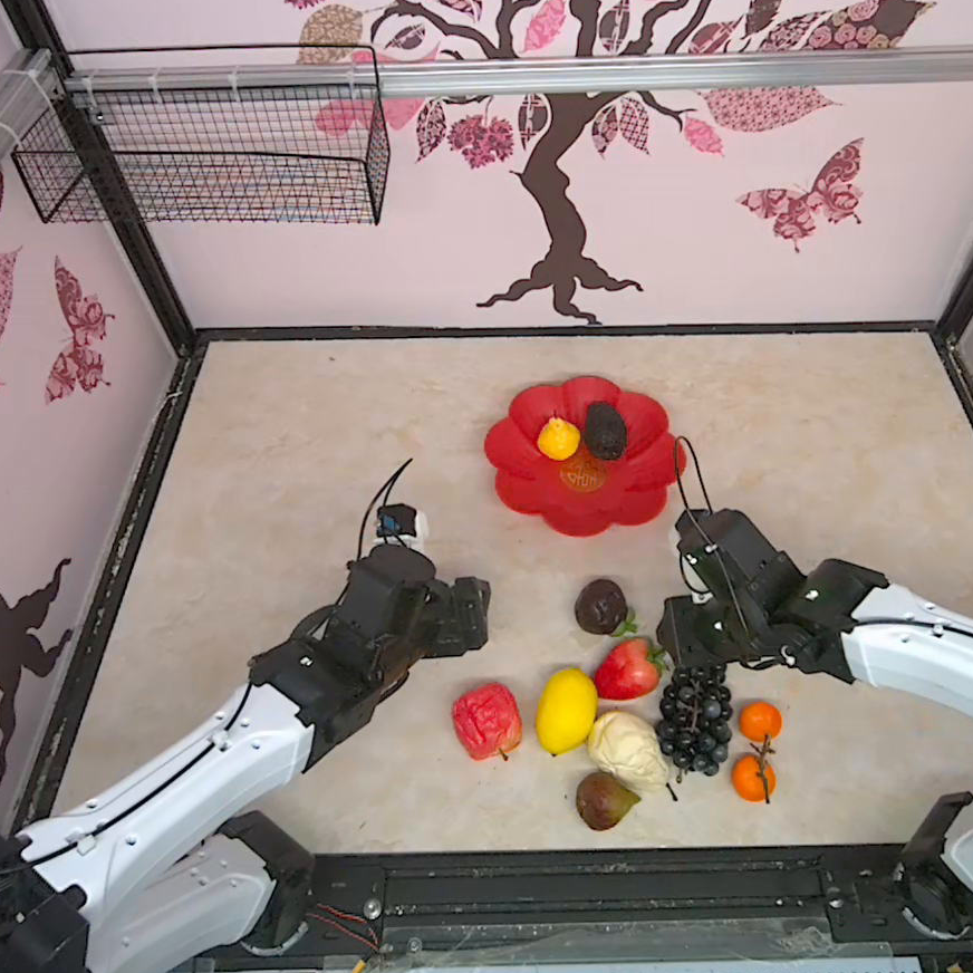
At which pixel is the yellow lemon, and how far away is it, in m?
(568, 702), 0.832 m
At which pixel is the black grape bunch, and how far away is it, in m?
(696, 707), 0.843 m
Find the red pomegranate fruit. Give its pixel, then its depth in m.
(489, 720), 0.808 m
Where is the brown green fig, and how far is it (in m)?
(603, 801), 0.773 m
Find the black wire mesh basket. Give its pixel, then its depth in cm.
(89, 159), 98.3 cm
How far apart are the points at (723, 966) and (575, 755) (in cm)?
21.8
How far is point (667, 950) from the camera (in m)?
0.738
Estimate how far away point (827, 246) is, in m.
1.184
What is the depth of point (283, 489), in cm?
105.8
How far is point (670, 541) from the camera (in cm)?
101.0
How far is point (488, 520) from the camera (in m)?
1.022
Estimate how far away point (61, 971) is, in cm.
40.8
